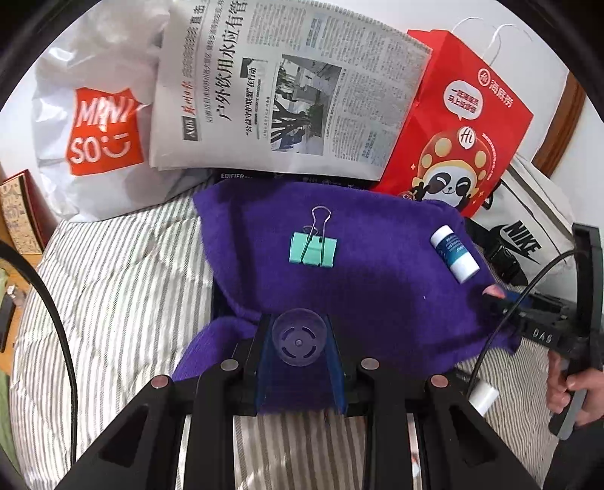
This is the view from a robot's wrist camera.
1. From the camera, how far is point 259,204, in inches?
Approximately 9.1 in.
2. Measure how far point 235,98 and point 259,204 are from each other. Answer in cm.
Roughly 11.1 cm.
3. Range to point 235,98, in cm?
Roughly 15.8 cm from the viewpoint.
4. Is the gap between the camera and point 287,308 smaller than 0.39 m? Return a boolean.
true
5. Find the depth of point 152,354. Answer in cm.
Somewhere near 13.9 cm.
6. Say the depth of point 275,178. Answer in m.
Close to 0.232 m.
